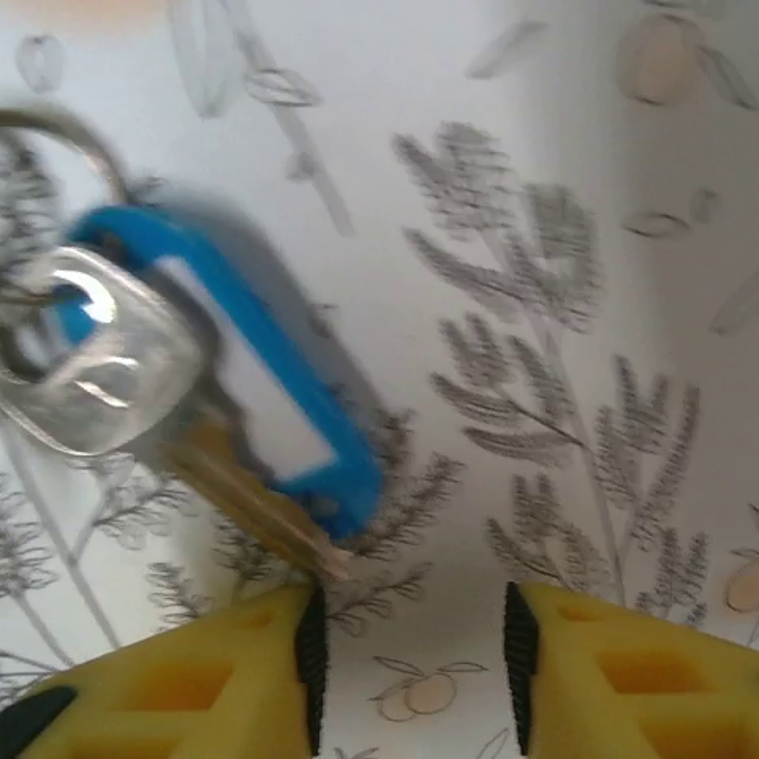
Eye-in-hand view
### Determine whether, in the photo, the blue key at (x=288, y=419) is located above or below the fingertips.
above

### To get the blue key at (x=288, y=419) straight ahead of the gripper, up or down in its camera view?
up

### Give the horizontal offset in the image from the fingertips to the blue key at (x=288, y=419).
left by 1.7 cm

